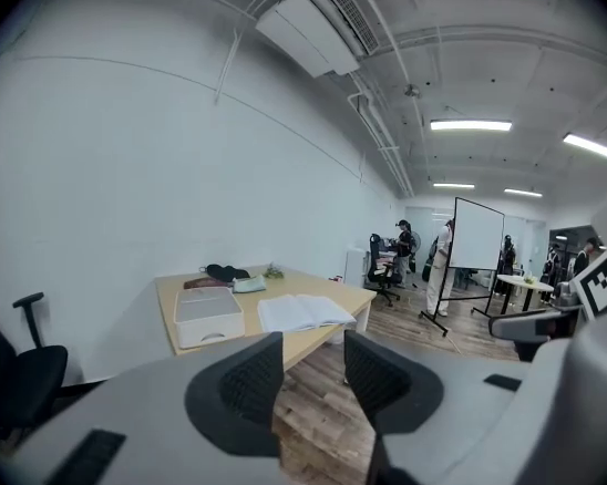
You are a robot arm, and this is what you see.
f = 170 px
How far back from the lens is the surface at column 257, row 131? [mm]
Looks like 1311 mm.
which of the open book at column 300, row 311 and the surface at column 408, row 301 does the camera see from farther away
It would be the surface at column 408, row 301.
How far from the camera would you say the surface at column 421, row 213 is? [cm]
Around 470.5 cm.
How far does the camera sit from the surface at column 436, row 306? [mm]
1698 mm or so.
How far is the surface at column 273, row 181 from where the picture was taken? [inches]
I'd estimate 59.5 in.
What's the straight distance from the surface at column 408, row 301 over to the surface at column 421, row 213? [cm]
My estimate is 354.8 cm.
